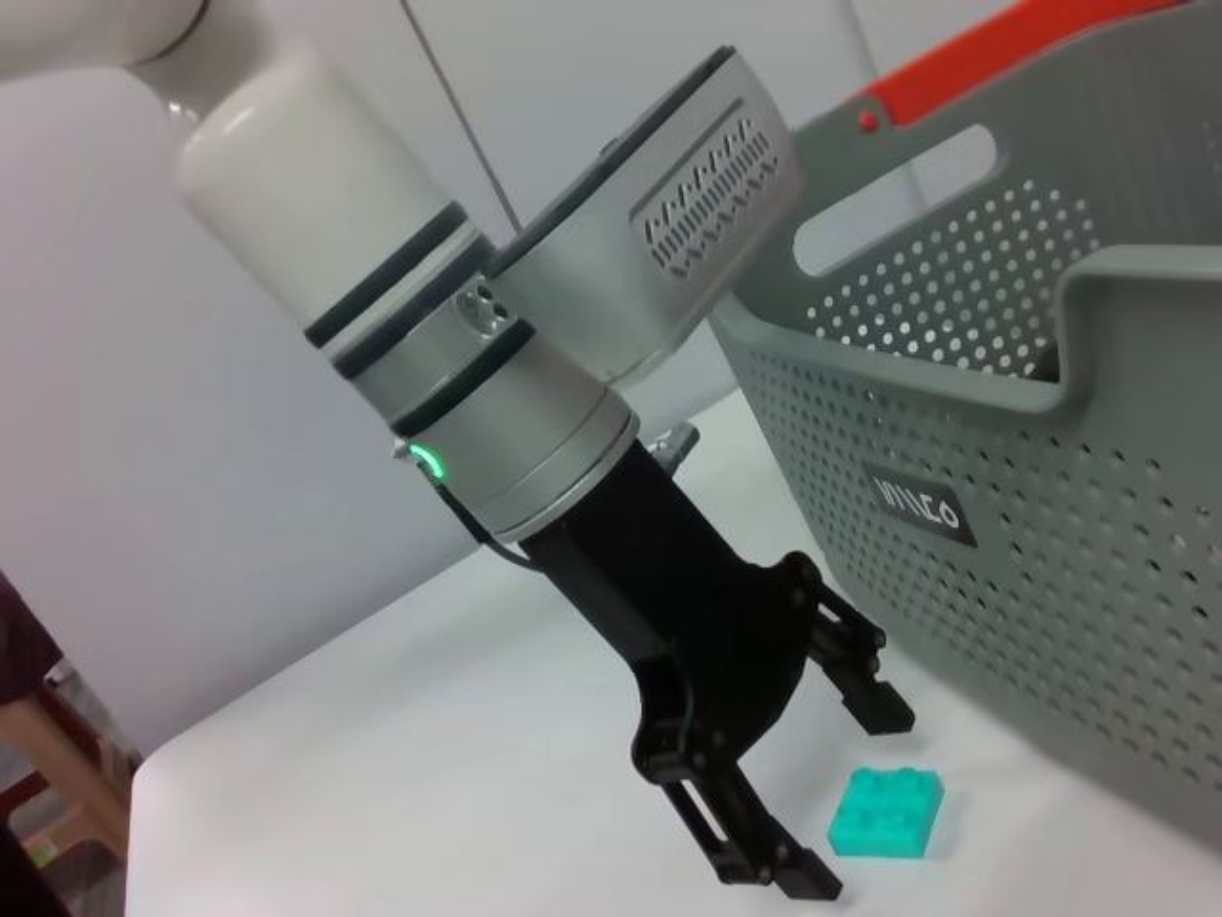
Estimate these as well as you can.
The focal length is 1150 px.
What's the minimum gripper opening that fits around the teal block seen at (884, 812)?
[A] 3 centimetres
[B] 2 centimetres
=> [A] 3 centimetres
